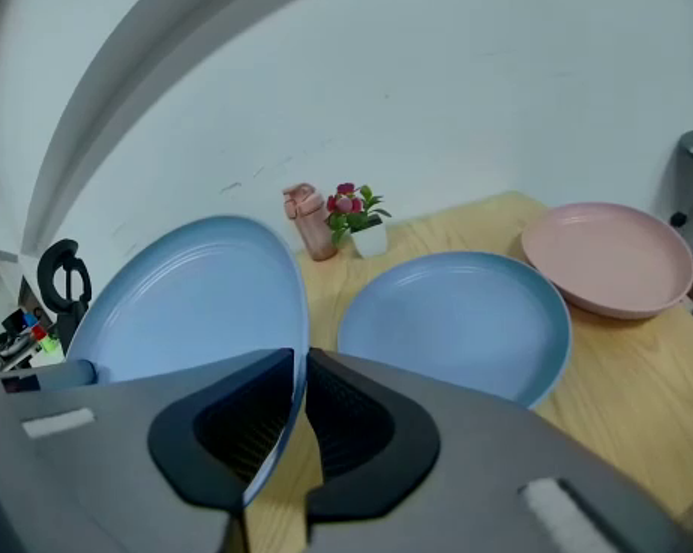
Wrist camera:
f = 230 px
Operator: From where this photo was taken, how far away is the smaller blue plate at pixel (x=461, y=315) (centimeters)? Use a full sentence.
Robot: In this image, the depth of the smaller blue plate at pixel (x=461, y=315) is roughly 26.8 centimeters.
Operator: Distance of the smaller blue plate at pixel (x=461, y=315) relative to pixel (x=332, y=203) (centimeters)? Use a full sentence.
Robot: Going straight from pixel (x=332, y=203) to the smaller blue plate at pixel (x=461, y=315) covers 27.7 centimeters.
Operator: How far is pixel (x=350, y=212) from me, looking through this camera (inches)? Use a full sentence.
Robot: The range from the camera to pixel (x=350, y=212) is 15.6 inches.
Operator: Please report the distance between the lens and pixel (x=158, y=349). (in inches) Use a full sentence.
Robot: Pixel (x=158, y=349) has a depth from the camera of 5.9 inches.
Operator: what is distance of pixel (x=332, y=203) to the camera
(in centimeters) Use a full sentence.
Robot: In camera coordinates, pixel (x=332, y=203) has a depth of 39.9 centimeters.
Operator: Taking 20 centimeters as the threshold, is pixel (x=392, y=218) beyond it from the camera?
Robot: yes
